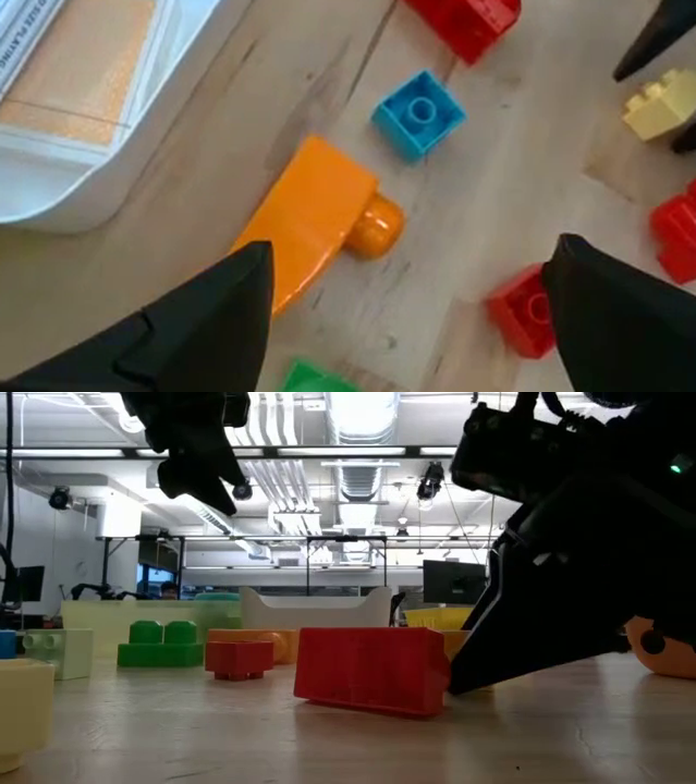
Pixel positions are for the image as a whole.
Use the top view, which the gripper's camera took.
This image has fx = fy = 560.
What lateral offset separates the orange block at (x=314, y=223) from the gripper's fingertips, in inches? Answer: left 1.2 in
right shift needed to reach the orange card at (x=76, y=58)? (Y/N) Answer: N
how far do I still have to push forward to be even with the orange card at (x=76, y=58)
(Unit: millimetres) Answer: about 145 mm
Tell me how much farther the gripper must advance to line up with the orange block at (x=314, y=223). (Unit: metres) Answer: about 0.116 m
